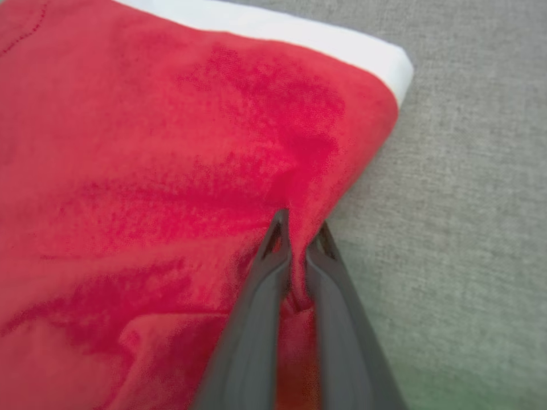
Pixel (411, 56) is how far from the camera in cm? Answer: 10.8 cm
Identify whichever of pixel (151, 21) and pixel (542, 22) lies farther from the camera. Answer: pixel (151, 21)
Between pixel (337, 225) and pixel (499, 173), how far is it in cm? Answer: 5.8 cm
